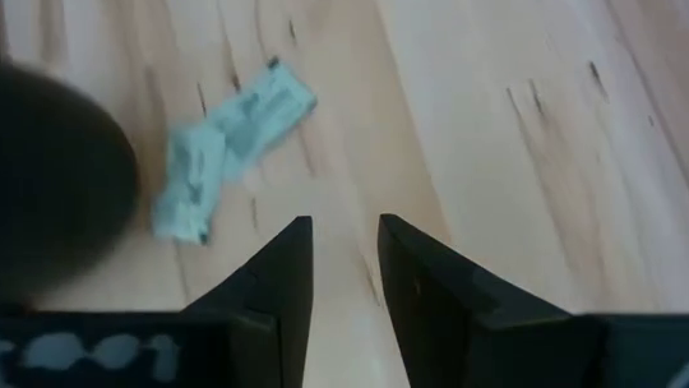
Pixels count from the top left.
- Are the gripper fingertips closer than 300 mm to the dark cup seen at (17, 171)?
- yes
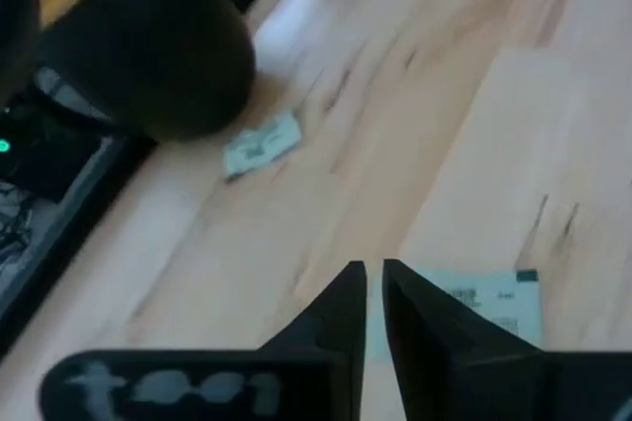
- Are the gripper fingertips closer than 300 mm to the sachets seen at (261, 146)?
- yes
